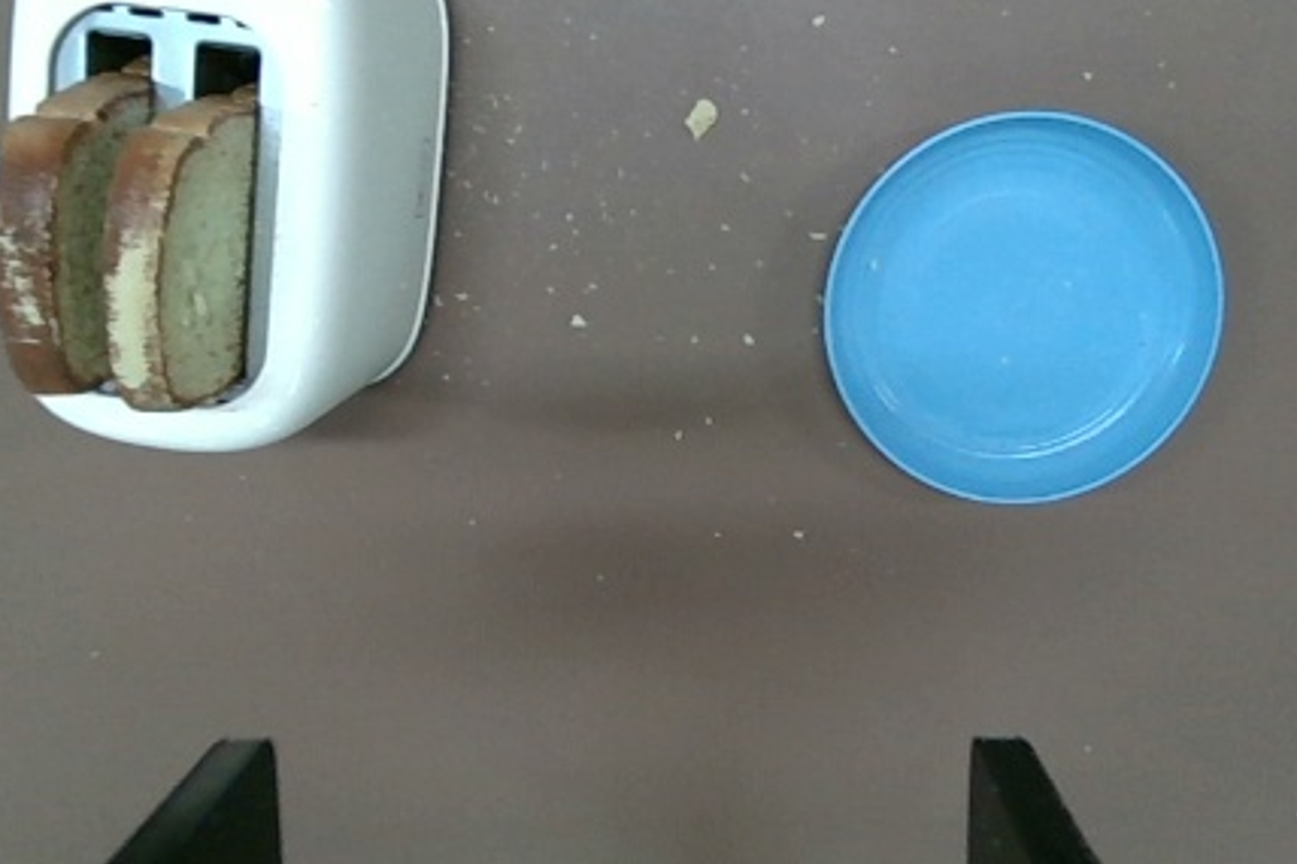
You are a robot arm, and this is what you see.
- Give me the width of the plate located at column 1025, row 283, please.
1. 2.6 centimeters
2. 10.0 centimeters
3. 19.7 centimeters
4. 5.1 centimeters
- 3.
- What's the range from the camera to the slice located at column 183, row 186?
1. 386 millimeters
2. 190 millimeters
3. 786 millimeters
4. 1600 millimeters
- 1.
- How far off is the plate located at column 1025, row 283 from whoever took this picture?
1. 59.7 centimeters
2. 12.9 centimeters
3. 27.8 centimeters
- 1.
